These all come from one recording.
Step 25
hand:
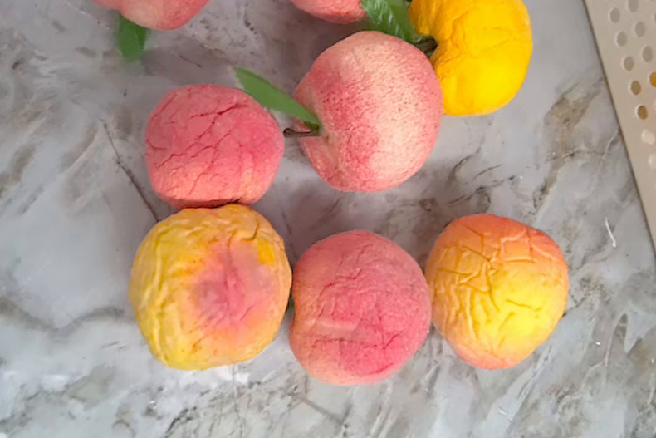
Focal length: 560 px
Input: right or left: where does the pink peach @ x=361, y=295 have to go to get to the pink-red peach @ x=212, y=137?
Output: Left
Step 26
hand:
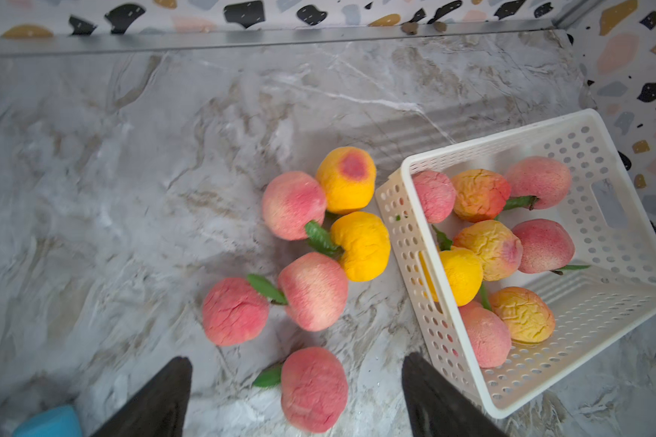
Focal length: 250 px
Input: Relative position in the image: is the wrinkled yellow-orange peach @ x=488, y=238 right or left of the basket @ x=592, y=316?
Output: Left
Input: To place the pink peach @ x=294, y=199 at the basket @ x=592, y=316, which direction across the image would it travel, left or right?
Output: Right
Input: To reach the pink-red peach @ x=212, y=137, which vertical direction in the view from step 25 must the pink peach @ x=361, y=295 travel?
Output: Up
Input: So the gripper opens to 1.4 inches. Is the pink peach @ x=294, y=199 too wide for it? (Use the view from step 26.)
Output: Yes
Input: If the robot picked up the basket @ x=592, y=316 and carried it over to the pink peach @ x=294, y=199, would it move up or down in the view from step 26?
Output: Up
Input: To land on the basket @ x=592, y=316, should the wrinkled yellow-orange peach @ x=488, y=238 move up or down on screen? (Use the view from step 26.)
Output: Down
